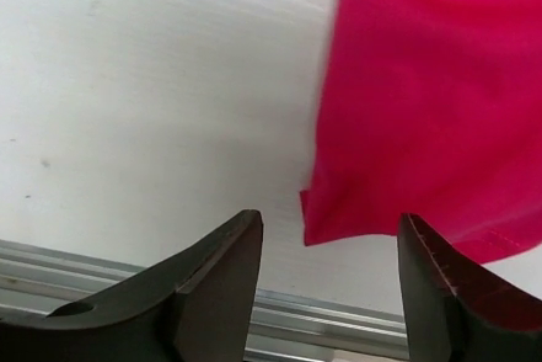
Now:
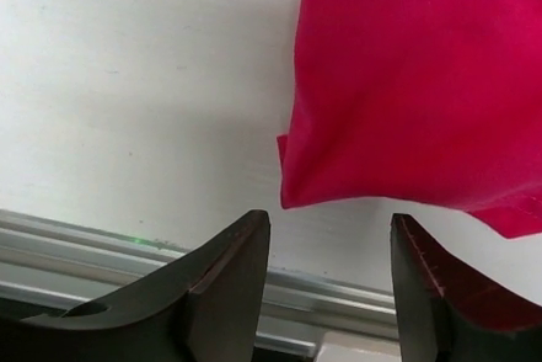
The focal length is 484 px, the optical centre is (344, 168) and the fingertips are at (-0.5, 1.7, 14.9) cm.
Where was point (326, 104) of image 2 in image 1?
[338, 167]
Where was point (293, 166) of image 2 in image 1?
[314, 213]
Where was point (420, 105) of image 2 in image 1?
[409, 167]
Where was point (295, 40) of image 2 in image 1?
[316, 120]
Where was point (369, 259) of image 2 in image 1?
[374, 287]
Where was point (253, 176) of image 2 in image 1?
[279, 222]
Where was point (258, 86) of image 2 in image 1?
[283, 153]
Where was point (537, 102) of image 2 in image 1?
[491, 164]
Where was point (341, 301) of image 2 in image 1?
[349, 325]
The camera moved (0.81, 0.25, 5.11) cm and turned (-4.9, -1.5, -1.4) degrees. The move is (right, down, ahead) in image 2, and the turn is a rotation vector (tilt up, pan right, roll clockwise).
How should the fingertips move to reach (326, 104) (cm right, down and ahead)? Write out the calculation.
Same point in image 1: (338, 167)
Lens distortion: small
With the camera's turn undone = (338, 167) rotated by (4.9, 1.5, 1.4) degrees = (351, 126)
Parallax in x = 351 - 326 = 25 px
Pixels from centre = 351 - 344 = 7 px
Depth = (focal length * move right - pixels from centre * move ahead) / parallax = (484 * 0.81 - 7 * 5.11) / 25 = (392.04 - 35.77) / 25 = 356.27 / 25 = 14.3 cm
Right of the camera = (x - centre x) * depth / focal length = (326 - 344) * 14.3 / 484 = -0.5 cm
Down from the camera = (y - centre y) * depth / focal length = (104 - 168) * 14.3 / 484 = -1.9 cm
From the fingertips = (right, down, depth) - fingertips = (-0.5, -1.9, 14.3) - (-0.5, 1.7, 14.9) = (0.0, -3.6, -0.6) cm
If I closed now, would that point be between the fingertips? no
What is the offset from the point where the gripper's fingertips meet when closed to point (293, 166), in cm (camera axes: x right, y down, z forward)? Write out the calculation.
Same point in image 1: (314, 213)
Lens distortion: small
With the camera's turn undone = (314, 213) rotated by (4.9, 1.5, 1.4) degrees = (326, 171)
Parallax in x = 326 - 293 = 33 px
Pixels from centre = 326 - 344 = -18 px
Depth = (focal length * move right - pixels from centre * move ahead) / parallax = (484 * 0.81 - (-18) * 5.11) / 33 = (392.04 - (-91.98)) / 33 = 484.02 / 33 = 14.7 cm
Right of the camera = (x - centre x) * depth / focal length = (293 - 344) * 14.7 / 484 = -1.5 cm
Down from the camera = (y - centre y) * depth / focal length = (166 - 168) * 14.7 / 484 = -0.1 cm
From the fingertips = (right, down, depth) - fingertips = (-1.5, -0.1, 14.7) - (-0.5, 1.7, 14.9) = (-1.0, -1.8, -0.2) cm
If I closed now, would that point be between the fingertips? maybe
